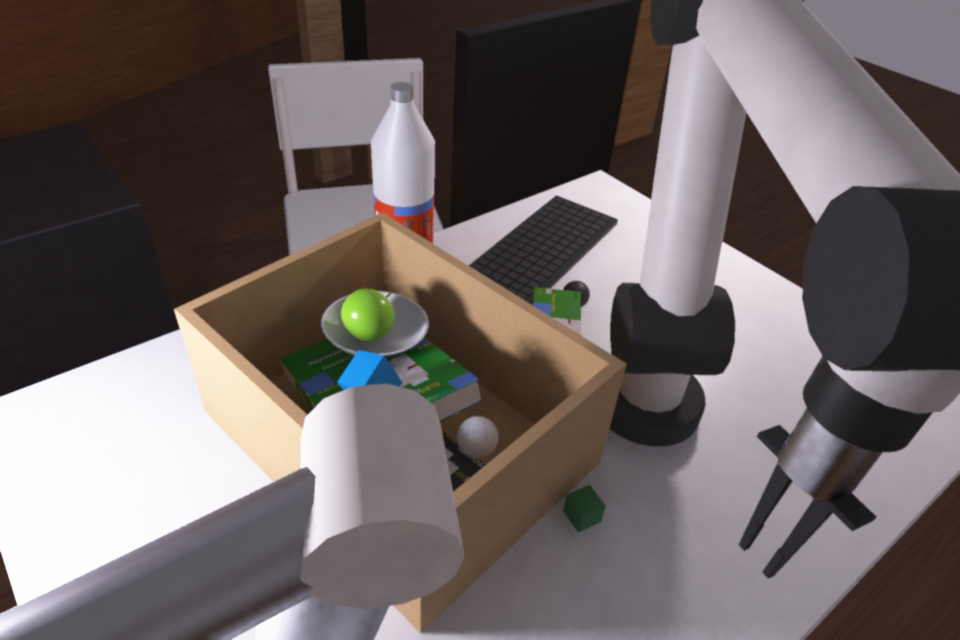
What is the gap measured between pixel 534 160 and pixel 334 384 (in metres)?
2.051

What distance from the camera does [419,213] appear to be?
1.009 meters

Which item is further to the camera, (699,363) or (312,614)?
(699,363)

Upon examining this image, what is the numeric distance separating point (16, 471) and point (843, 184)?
2.903 ft

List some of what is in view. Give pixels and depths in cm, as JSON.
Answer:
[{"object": "block", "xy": [584, 508], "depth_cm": 77.6}]

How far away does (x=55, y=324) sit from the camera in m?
1.805

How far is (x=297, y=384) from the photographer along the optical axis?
837 mm

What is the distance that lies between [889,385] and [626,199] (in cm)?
95.7

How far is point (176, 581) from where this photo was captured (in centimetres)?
35.6

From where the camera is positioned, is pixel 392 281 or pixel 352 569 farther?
pixel 392 281

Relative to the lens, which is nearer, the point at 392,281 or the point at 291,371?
the point at 291,371

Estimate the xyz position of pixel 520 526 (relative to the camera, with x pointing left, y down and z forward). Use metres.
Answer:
(-0.044, 0.223, 0.759)

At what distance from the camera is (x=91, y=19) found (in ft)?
10.764

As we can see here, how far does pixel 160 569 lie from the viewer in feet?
1.180

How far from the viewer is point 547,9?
5.079 metres

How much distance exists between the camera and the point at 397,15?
15.752 ft

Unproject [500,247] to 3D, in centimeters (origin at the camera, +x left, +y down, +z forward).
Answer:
(-3.4, -12.1, 117.1)

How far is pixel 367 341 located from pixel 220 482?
0.233 meters
